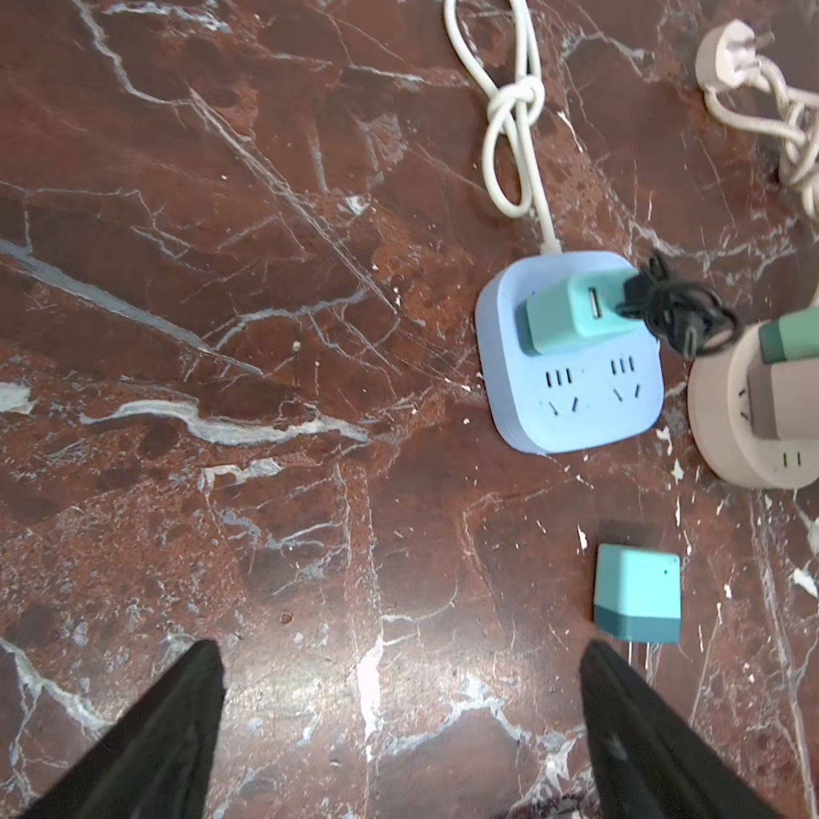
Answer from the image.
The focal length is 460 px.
(1) If the photo is revealed on screen with a downward wipe, which of the power strip at (568, 402) or the teal plug cube at (637, 578) shows up first?
Solution: the power strip
(2) After giving the photo a quarter turn to the left, is the gripper below or above the power strip at (568, 402)?
Solution: below
(3) Relative to the power strip at (568, 402), does the gripper go toward or away from it when sliding slightly right in the camera's view?
Solution: toward
